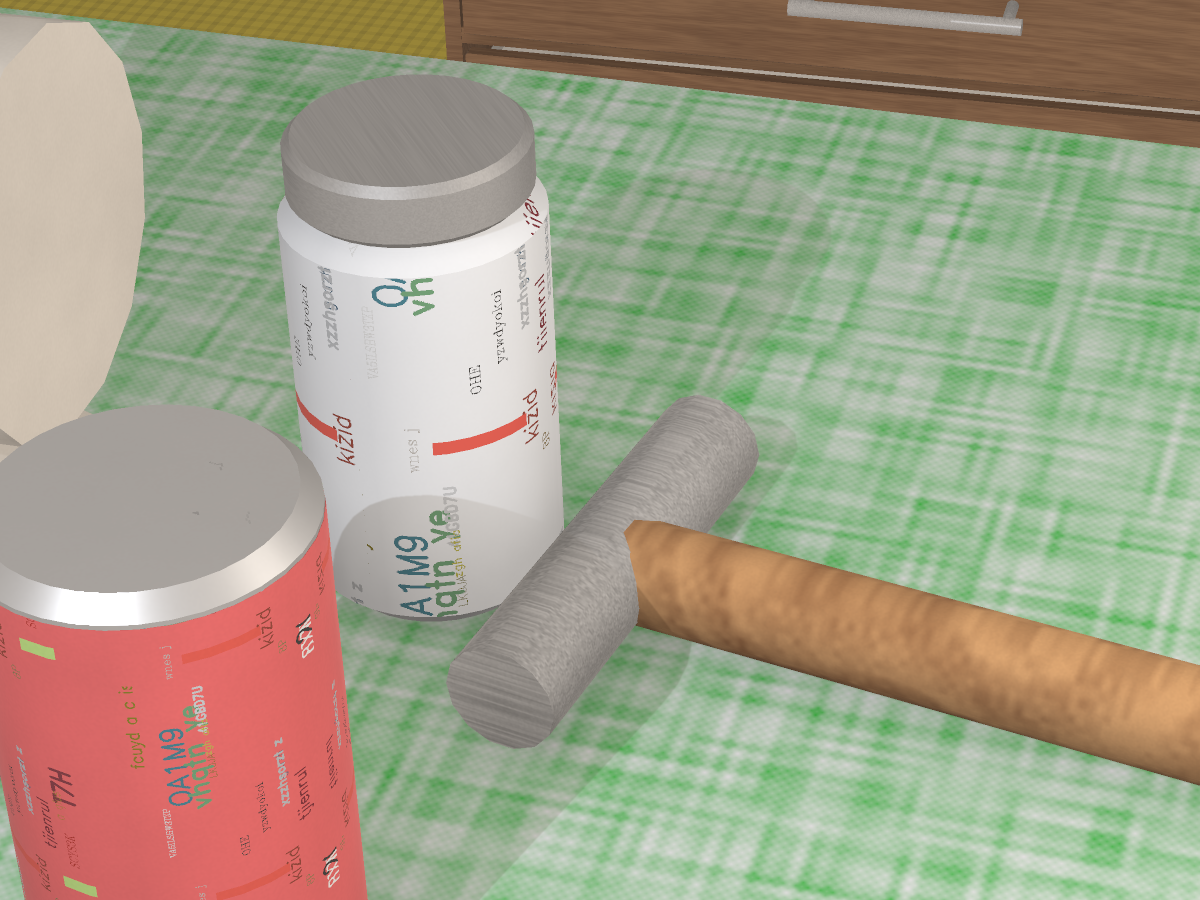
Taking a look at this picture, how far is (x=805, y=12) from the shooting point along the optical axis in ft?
6.14

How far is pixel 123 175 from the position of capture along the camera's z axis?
2.076 ft

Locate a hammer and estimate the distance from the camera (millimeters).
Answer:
(795, 620), 646 millimeters

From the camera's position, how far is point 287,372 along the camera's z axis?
2.537ft

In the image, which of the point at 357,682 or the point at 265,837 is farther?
the point at 357,682

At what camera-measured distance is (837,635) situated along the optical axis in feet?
2.10

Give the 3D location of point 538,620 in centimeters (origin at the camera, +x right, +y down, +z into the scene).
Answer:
(-1.4, 3.8, 63.8)

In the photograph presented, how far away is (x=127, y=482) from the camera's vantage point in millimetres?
520

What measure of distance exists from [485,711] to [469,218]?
11.0cm

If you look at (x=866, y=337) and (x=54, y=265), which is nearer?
(x=54, y=265)

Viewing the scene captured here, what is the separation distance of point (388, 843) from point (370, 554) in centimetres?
7.8

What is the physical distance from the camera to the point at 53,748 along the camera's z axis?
1.680 feet

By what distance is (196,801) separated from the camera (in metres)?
0.52

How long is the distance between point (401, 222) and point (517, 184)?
0.093ft

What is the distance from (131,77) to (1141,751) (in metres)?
0.44

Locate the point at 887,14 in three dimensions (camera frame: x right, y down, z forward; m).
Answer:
(0.185, -0.280, 1.860)

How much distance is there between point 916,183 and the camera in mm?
847

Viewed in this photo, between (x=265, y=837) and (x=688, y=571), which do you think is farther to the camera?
(x=688, y=571)
